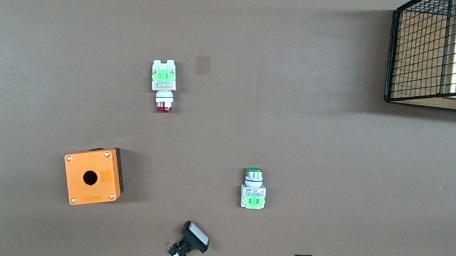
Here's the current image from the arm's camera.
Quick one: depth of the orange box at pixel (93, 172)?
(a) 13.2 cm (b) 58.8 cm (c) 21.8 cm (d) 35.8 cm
(b)
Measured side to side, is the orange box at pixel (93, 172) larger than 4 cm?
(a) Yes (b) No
(a)
